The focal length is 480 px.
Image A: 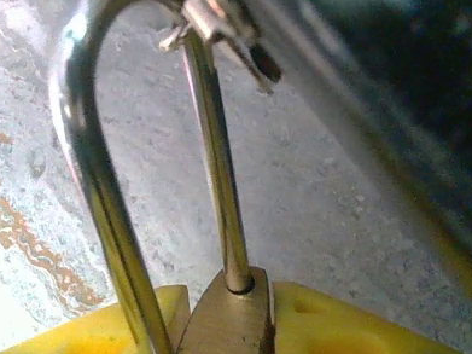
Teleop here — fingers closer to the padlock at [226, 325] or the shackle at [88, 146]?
padlock

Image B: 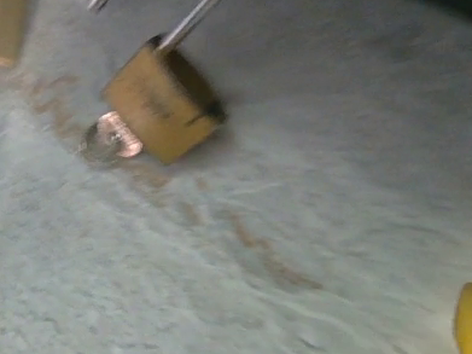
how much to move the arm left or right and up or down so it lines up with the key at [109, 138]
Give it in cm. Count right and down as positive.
[-3.6, -0.3]

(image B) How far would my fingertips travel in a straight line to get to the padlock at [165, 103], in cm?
5.7

